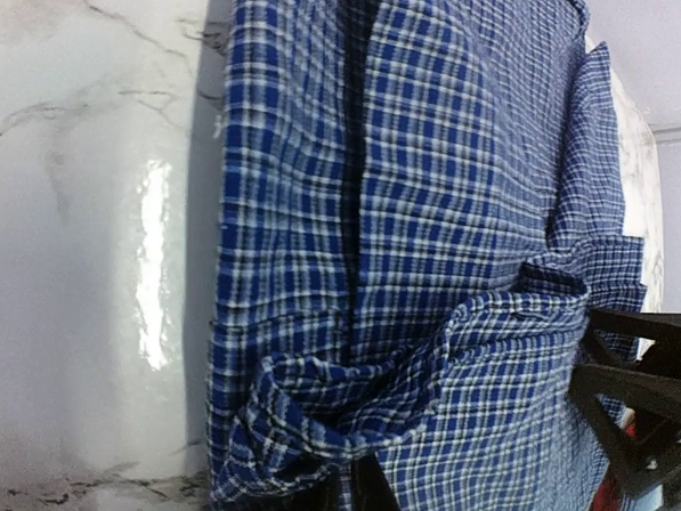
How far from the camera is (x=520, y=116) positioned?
15.8 centimetres

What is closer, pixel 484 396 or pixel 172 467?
pixel 172 467

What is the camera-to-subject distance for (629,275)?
0.609 ft

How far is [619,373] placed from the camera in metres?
0.131

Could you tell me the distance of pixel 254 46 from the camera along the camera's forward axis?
0.226 ft

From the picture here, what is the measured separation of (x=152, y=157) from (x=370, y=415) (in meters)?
0.078

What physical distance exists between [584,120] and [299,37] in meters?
0.195

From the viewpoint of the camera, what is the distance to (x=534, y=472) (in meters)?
0.134

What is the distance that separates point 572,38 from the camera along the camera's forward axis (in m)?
0.195

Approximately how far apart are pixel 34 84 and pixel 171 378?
74mm

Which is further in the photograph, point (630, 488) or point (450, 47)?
point (630, 488)

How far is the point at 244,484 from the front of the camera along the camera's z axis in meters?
0.071

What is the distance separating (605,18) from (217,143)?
1.332 feet

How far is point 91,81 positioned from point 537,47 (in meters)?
0.205

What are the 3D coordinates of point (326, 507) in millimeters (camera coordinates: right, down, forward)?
(-3, 49, 64)

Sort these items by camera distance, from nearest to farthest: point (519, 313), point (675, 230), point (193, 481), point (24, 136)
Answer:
point (24, 136), point (193, 481), point (519, 313), point (675, 230)

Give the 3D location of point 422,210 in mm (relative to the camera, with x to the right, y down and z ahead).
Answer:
(22, -12, 100)

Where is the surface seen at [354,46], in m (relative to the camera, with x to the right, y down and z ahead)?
(0.004, -0.059, 0.098)

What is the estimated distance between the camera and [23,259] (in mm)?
61

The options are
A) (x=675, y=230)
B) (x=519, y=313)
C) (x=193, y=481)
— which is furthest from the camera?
(x=675, y=230)

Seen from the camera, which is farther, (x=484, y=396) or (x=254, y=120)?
(x=484, y=396)

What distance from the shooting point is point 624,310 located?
0.589 ft
